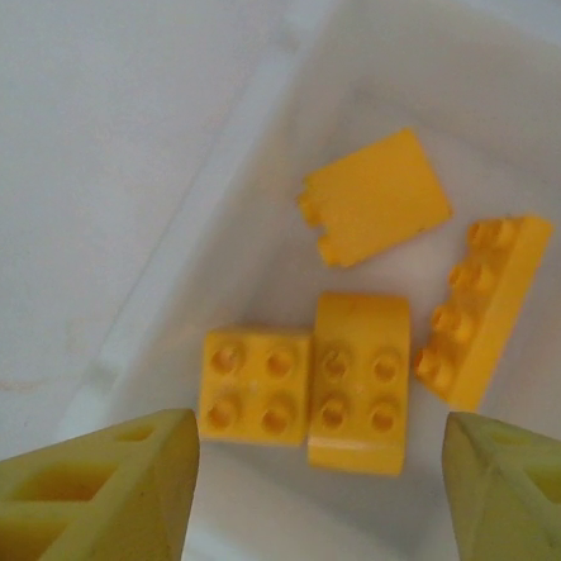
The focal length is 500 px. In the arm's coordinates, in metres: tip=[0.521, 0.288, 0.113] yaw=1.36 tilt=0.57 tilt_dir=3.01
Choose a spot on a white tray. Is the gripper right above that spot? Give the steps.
White tray: at (210, 195)
Spot straight below the gripper: (331, 382)
Offset right in the picture ≈ -0.027 m
Offset up in the picture ≈ 0.048 m
Picture right, in the arm's axes = (cos(yaw), sin(yaw)) = (cos(1.36), sin(1.36)) = (0.209, 0.978)
Picture up, in the arm's axes = (-sin(yaw), cos(yaw)) = (-0.978, 0.209)
Move = offset right · picture right + offset up · picture up = -0.027 · (0.209, 0.978) + 0.048 · (-0.978, 0.209) = (-0.053, -0.016) m
New position = tip + move = (0.521, 0.288) + (-0.053, -0.016) = (0.468, 0.272) m
Length of the move = √((-0.053)² + (-0.016)²) = 0.055 m
Lined up (within 0.02 m)? 0.055 ≥ 0.02, so no
